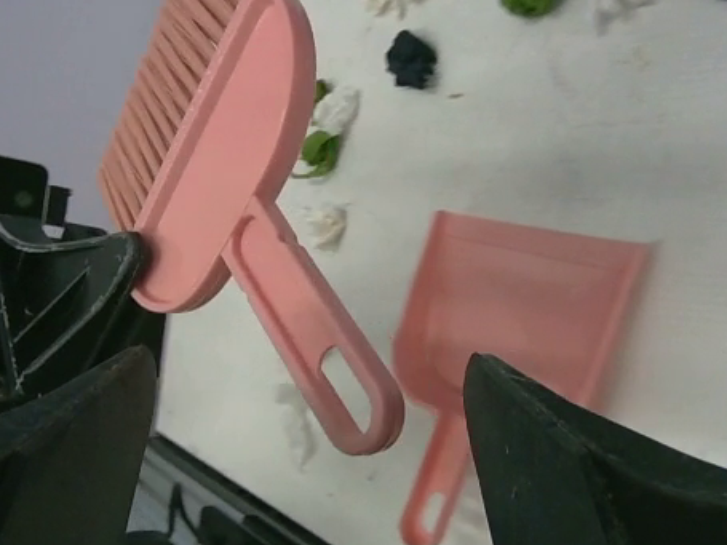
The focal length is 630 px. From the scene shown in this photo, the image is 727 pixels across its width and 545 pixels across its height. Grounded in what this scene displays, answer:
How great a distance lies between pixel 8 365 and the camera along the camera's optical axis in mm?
246

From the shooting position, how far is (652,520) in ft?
0.223

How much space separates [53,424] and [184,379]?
0.626 m

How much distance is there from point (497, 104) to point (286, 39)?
0.268 meters

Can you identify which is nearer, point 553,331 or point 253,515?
point 553,331

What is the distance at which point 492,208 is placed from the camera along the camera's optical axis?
1.351 ft

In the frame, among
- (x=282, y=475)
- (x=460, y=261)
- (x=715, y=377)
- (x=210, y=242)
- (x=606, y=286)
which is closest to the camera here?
(x=210, y=242)

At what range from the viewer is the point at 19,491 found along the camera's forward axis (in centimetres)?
7.7

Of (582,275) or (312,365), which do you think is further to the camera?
(582,275)

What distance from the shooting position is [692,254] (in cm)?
32.0

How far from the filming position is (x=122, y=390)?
11.8 centimetres

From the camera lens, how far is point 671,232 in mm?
329

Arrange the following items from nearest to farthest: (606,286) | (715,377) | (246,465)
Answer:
1. (715,377)
2. (606,286)
3. (246,465)

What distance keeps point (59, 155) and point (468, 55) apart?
18.37 inches

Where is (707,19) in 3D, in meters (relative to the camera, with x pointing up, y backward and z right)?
(0.127, -0.329, 0.173)

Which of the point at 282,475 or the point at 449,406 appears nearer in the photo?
the point at 449,406

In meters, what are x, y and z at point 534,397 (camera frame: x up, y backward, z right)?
(-0.022, -0.111, 0.030)

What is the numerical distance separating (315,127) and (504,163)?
0.628ft

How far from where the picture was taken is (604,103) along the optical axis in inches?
14.34

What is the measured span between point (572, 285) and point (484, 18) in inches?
7.73

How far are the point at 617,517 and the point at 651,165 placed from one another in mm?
303

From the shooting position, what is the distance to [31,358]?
24.5cm

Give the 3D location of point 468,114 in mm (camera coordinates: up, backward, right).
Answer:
(107, -435, 71)
